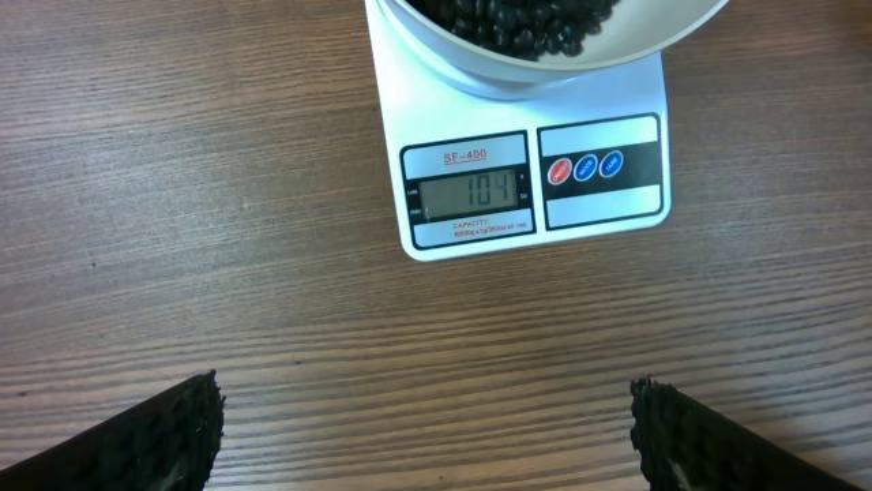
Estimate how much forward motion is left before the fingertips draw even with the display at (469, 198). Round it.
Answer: About 15 centimeters along the axis.
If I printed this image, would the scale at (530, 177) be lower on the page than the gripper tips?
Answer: Nope.
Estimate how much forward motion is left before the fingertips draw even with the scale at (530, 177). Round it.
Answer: About 16 centimeters along the axis.
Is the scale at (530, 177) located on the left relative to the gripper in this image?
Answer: nope
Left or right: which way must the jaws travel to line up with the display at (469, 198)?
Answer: Right.
